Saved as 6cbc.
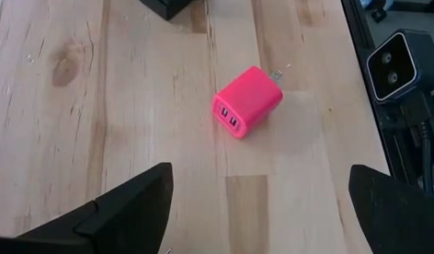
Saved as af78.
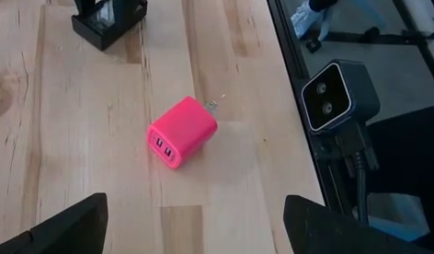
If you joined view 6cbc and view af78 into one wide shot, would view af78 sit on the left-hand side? no
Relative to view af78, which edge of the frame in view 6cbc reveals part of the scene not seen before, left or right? left
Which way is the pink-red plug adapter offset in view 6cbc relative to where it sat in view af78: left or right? right
